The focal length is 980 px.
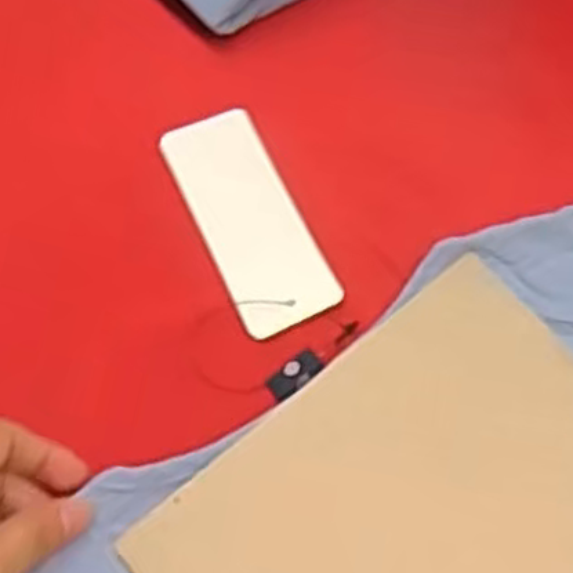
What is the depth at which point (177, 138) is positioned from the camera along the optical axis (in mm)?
497

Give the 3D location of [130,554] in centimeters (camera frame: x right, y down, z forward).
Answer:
(-6.0, 10.3, 39.7)

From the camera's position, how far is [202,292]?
0.461 meters

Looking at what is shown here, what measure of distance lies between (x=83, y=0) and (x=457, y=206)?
230 mm

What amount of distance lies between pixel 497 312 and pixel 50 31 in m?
0.277

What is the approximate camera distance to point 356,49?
0.526 metres

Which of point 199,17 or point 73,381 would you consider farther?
point 199,17

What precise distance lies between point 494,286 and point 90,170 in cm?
20.8

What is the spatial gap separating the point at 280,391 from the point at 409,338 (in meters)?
0.062

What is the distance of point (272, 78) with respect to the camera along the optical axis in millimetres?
512

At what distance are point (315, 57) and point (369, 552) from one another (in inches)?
10.18

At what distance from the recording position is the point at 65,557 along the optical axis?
15.51 inches

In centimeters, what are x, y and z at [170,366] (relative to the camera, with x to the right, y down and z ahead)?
(-5.1, 3.5, 44.6)

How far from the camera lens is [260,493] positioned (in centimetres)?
41.0

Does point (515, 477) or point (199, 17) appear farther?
point (199, 17)

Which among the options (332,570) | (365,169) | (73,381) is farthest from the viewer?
(365,169)

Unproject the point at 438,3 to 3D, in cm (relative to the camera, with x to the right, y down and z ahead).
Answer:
(8.7, -16.2, 54.6)

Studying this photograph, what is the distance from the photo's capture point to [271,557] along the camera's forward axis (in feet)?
1.308

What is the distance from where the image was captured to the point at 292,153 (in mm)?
493

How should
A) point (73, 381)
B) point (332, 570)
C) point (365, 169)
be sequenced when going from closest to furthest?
point (332, 570) → point (73, 381) → point (365, 169)

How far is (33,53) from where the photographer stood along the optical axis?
0.516 meters

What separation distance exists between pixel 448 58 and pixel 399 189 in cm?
9.5

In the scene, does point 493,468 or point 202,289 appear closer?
point 493,468
